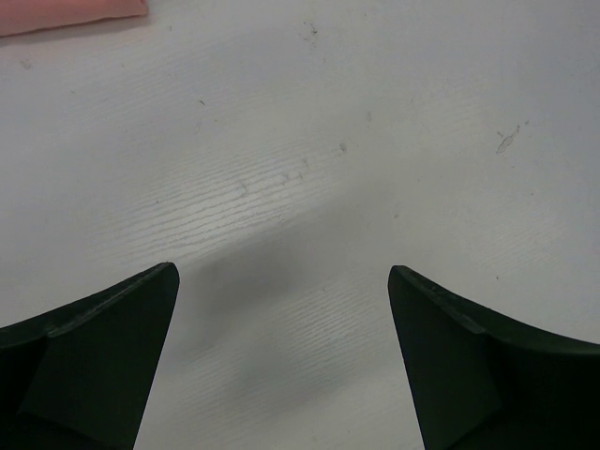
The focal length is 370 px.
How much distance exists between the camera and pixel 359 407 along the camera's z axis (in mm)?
258

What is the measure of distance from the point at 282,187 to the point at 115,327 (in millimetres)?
169

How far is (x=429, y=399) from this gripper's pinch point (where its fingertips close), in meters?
0.070

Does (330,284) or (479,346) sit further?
(330,284)

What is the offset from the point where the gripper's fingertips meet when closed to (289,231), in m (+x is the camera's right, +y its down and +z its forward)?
(0.001, -0.017, 0.105)

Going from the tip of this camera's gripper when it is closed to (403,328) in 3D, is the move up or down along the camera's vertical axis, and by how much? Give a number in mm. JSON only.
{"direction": "down", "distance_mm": 18}

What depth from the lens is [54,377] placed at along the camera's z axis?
75 millimetres

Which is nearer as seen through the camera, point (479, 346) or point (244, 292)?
point (479, 346)

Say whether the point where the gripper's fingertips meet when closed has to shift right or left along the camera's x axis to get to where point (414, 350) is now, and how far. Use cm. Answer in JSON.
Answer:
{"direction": "right", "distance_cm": 4.4}

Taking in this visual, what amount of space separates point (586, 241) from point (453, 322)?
0.276 meters

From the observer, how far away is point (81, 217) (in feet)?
0.772

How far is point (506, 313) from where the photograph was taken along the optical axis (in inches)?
10.85

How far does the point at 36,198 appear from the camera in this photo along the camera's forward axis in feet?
0.761

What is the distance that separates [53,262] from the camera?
0.763 feet

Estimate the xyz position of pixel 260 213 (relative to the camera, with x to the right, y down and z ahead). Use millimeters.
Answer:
(-24, -12, 252)

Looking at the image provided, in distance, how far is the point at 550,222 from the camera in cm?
28.3

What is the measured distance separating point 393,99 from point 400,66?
26 millimetres

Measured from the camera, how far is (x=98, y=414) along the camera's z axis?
0.303ft

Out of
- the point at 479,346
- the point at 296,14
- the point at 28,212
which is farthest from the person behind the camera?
the point at 296,14

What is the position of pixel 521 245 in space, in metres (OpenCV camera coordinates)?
(0.174, 0.011, 0.279)

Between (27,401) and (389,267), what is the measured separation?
9.00 inches

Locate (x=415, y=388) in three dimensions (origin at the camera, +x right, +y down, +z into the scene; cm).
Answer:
(3.9, 5.1, 11.8)

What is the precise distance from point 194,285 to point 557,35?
0.338 m

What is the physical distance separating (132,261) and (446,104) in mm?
251

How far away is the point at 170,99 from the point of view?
24.5 cm

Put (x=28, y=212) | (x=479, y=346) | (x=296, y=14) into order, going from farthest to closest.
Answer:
(x=296, y=14) → (x=28, y=212) → (x=479, y=346)
